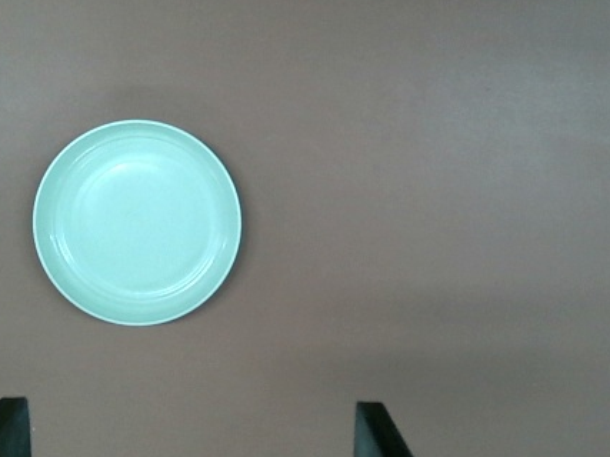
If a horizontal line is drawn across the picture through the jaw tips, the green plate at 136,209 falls above it.
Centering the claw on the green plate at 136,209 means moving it 8cm to the left and 2cm up.
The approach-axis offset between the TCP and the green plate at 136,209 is 39cm.
